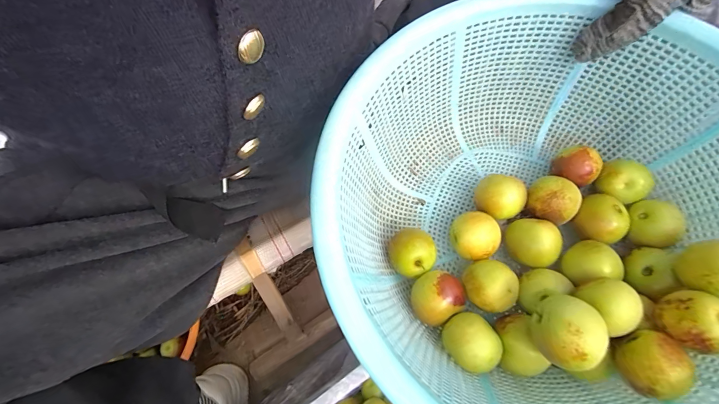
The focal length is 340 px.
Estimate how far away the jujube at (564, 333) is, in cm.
17.9
